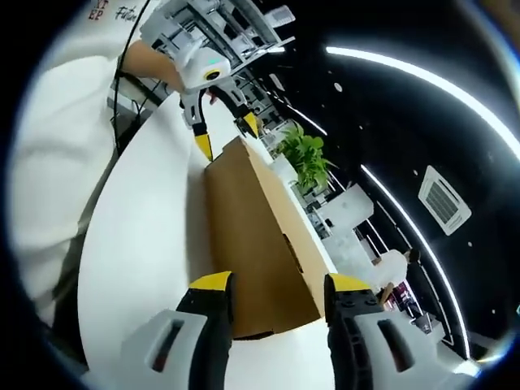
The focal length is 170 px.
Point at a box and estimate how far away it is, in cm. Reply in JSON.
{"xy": [262, 241], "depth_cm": 16.0}
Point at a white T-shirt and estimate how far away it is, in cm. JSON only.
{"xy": [391, 270], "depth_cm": 165.5}
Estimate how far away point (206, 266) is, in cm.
17.0
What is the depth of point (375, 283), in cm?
170.0
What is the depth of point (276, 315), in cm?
11.7
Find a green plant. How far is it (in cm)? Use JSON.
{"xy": [302, 150], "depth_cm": 79.1}
